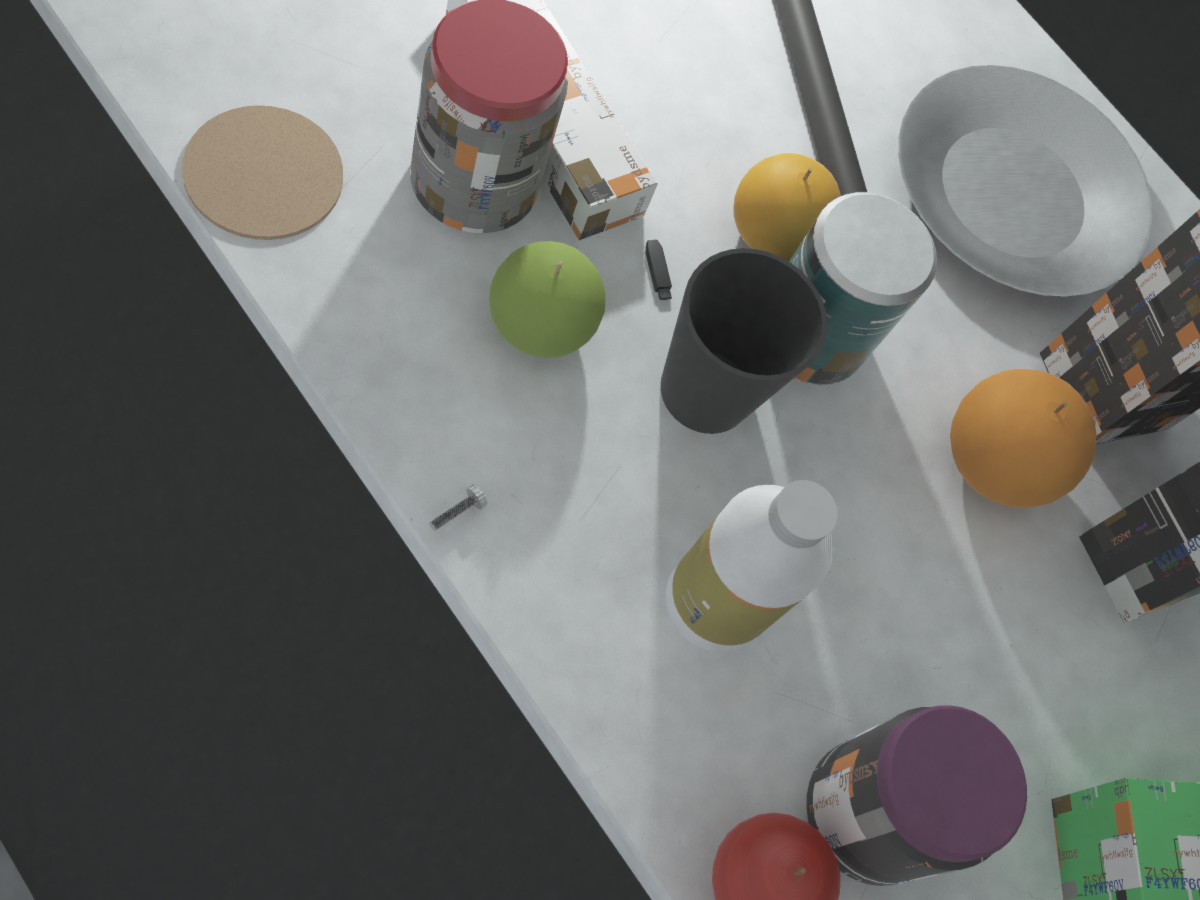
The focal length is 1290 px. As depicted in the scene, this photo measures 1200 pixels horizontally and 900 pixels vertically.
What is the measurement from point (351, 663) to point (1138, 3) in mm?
1661

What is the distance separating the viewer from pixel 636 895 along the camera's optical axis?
139.4 centimetres

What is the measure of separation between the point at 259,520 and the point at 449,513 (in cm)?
81.3

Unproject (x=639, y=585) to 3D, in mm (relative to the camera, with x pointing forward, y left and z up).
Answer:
(735, -22, -77)

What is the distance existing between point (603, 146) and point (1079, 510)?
1.238 feet

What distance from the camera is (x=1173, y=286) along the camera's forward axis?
733mm

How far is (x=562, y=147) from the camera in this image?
79.7 centimetres

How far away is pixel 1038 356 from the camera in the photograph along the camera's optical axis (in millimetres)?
858

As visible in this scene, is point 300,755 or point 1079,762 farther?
point 300,755

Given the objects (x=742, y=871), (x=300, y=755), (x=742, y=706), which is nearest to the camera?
(x=742, y=871)

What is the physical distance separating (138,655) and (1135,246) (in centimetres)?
105.9

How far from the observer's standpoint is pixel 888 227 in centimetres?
73.4

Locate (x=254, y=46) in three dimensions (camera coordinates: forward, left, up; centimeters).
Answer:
(82.6, 22.1, 25.8)

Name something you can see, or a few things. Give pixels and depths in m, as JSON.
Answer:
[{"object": "plug", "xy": [658, 269], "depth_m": 0.814}, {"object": "bolt", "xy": [461, 507], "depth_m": 0.721}]

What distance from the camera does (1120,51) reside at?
206.6cm

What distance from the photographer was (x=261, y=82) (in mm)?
816

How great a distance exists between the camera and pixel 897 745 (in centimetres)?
61.5

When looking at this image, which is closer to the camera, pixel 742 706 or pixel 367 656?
pixel 742 706
